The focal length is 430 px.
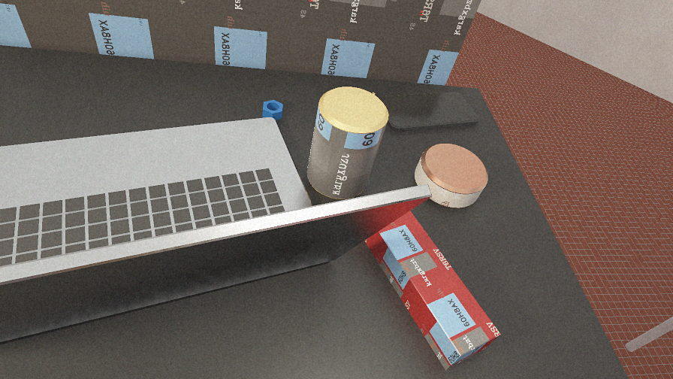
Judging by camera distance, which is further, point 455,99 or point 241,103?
point 455,99

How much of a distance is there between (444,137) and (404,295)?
275mm

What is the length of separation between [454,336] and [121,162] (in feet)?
1.256

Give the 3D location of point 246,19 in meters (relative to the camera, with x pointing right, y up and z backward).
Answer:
(-0.152, 0.287, -0.725)

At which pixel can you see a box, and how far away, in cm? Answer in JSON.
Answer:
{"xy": [432, 291], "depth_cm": 39.7}

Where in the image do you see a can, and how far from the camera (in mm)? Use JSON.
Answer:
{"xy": [345, 141], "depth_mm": 430}

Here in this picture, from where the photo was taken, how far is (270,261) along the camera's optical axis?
32.4cm

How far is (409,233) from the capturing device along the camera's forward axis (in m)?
0.438

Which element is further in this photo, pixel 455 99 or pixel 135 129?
pixel 455 99

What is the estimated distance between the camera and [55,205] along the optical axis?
41.6 cm

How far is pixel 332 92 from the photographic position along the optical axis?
45.1 centimetres

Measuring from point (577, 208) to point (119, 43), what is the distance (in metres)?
1.813

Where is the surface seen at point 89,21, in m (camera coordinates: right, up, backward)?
(-0.404, 0.275, -0.701)

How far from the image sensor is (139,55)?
75.4 centimetres

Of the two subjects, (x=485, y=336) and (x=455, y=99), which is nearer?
(x=485, y=336)

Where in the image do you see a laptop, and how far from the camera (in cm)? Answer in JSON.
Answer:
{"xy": [160, 200], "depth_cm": 44.1}

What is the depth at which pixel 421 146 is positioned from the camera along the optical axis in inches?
23.22

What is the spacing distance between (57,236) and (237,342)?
195 mm

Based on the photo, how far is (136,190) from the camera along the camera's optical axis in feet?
1.456

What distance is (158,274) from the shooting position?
0.251m
